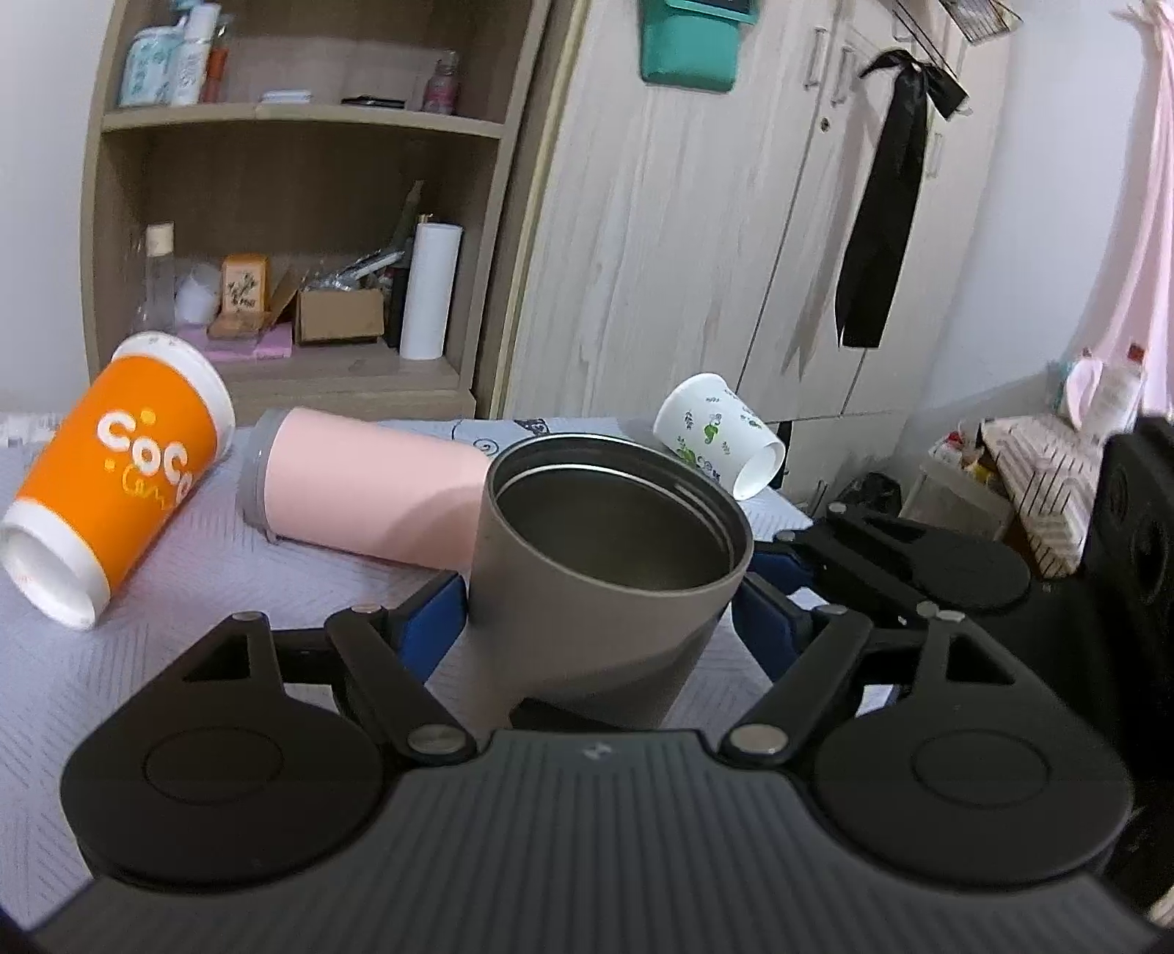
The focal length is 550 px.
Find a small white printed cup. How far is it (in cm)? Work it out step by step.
Position in the image: (706, 425)
Opposite edges: (672, 392), (769, 479)
Size in the image = √((769 − 672)² + (479 − 392)²) = 130 px
Actual size ≈ 9.7 cm
Depth = focal length × actual size ÷ size in the image = 550 × 9.7 ÷ 130 = 41.0 cm
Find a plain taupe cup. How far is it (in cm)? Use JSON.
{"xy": [609, 558], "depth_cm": 18.1}
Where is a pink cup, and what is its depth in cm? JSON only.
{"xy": [332, 481], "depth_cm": 21.6}
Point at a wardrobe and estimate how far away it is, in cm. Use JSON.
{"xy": [690, 223], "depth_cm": 64.0}
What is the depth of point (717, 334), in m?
0.762
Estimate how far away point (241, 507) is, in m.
0.247
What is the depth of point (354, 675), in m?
0.072
